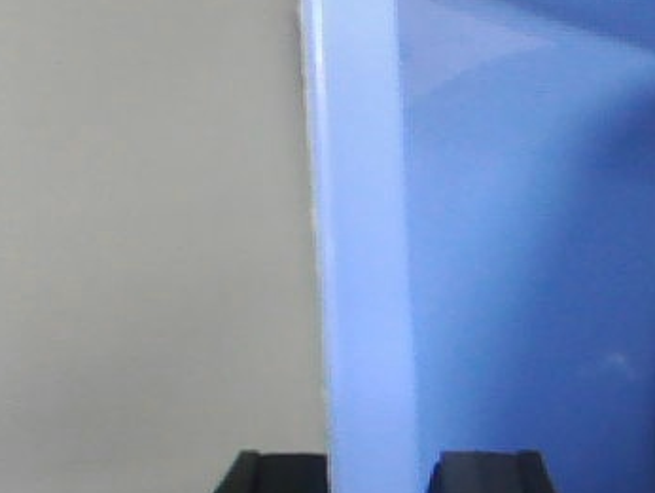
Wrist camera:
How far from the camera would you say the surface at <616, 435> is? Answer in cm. 19.3cm
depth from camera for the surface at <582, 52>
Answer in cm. 19.3cm
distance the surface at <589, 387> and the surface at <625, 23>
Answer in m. 0.076m
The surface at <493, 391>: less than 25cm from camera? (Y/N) Y
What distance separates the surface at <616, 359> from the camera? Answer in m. 0.194m
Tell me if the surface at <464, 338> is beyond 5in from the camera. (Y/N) Y
